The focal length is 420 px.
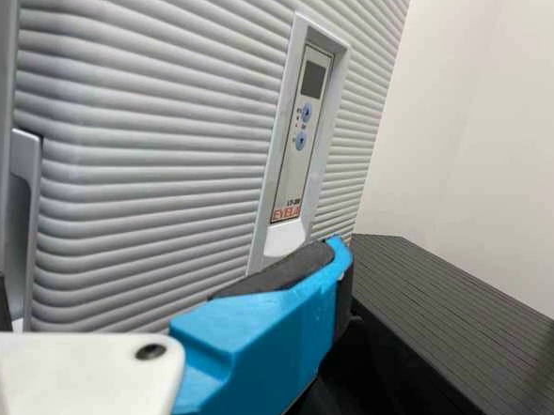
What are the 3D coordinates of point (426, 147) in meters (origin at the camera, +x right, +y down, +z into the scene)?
(0.273, -0.109, 0.771)

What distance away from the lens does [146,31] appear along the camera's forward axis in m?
0.15

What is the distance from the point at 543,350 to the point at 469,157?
50.7cm

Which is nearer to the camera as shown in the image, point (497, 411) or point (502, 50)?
point (497, 411)

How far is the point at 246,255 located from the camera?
249 mm

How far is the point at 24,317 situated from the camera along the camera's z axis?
0.17m

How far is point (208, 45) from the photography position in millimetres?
176

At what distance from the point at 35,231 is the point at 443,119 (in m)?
0.75

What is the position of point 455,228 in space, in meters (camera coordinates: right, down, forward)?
(0.357, 0.042, 0.848)

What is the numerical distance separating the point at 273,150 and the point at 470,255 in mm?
707

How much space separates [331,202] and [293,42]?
0.14 meters

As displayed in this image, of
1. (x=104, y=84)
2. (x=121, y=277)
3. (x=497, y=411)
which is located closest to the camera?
(x=104, y=84)

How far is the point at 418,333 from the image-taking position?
367mm

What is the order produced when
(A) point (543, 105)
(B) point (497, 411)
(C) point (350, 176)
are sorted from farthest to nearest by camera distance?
(A) point (543, 105) > (C) point (350, 176) > (B) point (497, 411)

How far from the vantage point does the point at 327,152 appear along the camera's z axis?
0.963ft

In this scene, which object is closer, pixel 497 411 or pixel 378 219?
pixel 497 411

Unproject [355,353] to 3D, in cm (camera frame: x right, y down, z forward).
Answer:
(9.9, 18.5, 54.1)

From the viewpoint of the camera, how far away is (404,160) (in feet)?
2.48

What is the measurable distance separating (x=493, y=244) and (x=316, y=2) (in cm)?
69.6

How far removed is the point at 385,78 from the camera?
345 mm

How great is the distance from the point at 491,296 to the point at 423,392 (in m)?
0.21

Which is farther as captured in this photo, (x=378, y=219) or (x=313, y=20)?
(x=378, y=219)

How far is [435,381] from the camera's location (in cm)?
31.8
